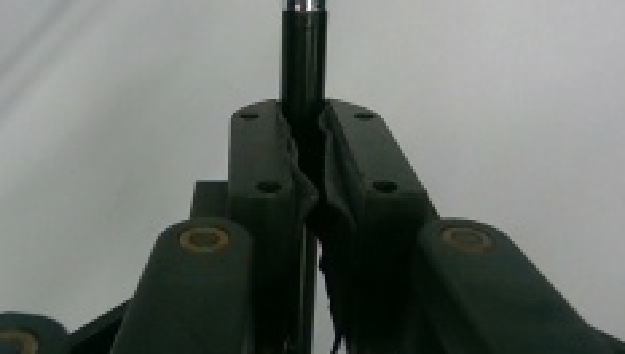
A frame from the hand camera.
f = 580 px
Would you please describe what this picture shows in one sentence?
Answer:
A dark robotic gripper holds a slim black rod-like object with a shiny metallic part at the top of the view, against a plain pale grey background.
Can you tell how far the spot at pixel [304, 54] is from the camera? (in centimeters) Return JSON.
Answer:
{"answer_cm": 10.5}
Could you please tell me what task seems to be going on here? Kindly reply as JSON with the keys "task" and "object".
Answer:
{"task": "holding an object in a gripper", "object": "slim dark rod-like item with a shiny metallic part"}
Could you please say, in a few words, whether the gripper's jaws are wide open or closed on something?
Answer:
Closed on something.
